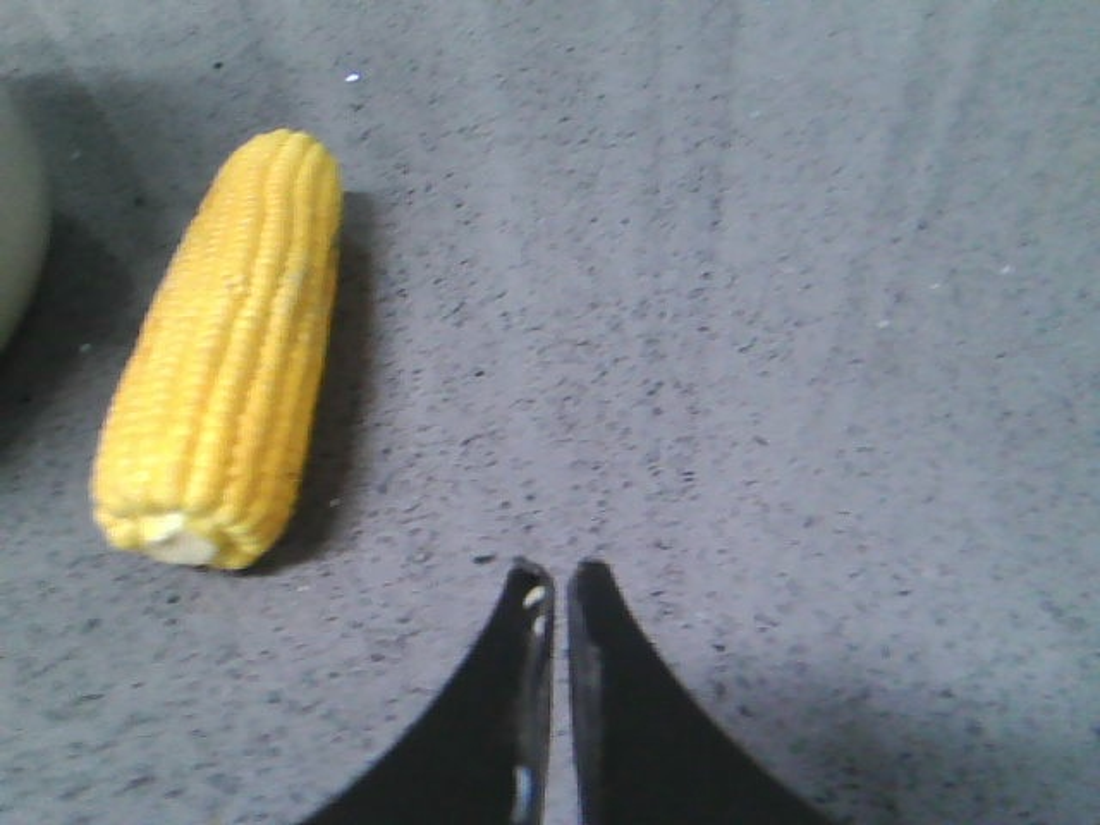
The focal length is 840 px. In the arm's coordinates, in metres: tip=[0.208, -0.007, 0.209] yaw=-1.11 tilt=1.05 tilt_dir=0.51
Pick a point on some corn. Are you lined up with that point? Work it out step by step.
Corn: pixel (203, 437)
Spot straight below the gripper: (603, 806)
Error right in the picture ~ -0.092 m
Error up in the picture ~ 0.078 m
Picture right, in the arm's axes = (cos(yaw), sin(yaw)) = (cos(-1.11), sin(-1.11)) = (0.445, -0.896)
Picture up, in the arm's axes = (-sin(yaw), cos(yaw)) = (0.896, 0.445)
Move = error right * picture right + error up * picture up = -0.092 * (0.445, -0.896) + 0.078 * (0.896, 0.445) = (0.029, 0.117) m
Goal = tip + move = (0.208, -0.007) + (0.029, 0.117) = (0.237, 0.110) m
Distance to move = sqrt(0.029**2 + 0.117**2) = 0.121 m
Lined up (within 0.02 m)? 0.121 >= 0.02, so no
